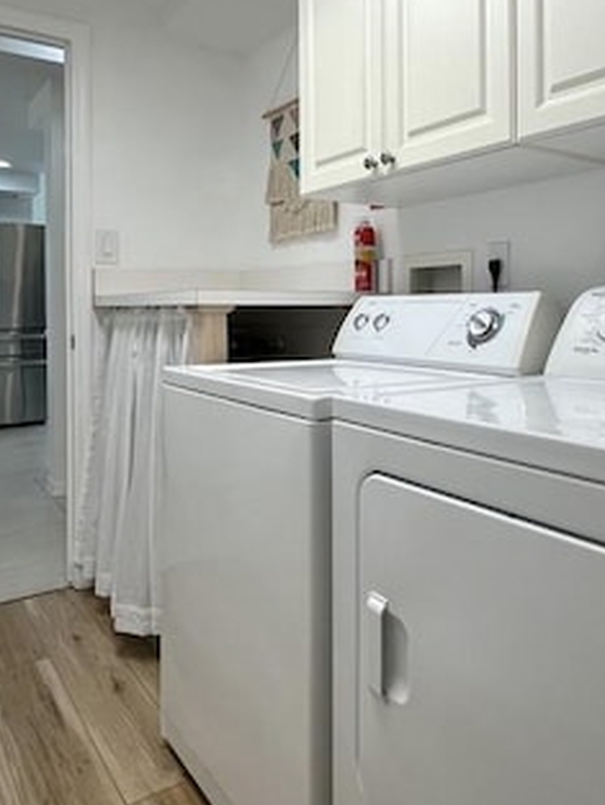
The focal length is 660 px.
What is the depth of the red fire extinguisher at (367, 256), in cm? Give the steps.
Edges: (365, 218), (367, 293)
Physical size ~ 24.1 cm
Apparent size = sqrt((367 - 365)**2 + (293 - 218)**2) = 75 px
Depth = focal length * physical size / apparent size = 660 * 24.1 / 75 = 212.1 cm
